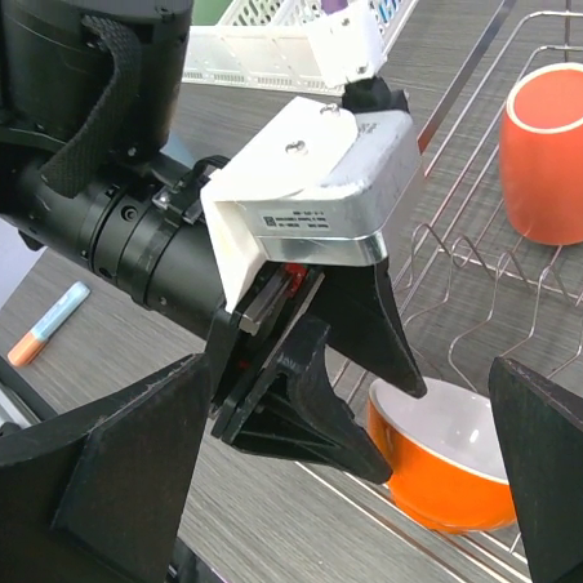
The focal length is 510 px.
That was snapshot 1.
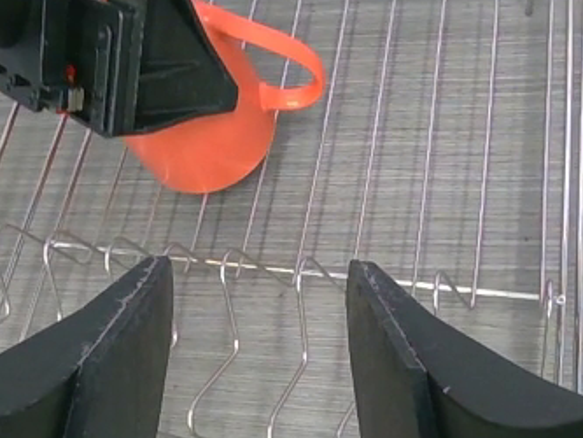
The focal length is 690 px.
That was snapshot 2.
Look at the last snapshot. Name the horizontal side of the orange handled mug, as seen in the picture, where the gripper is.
right
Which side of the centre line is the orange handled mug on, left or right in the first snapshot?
right
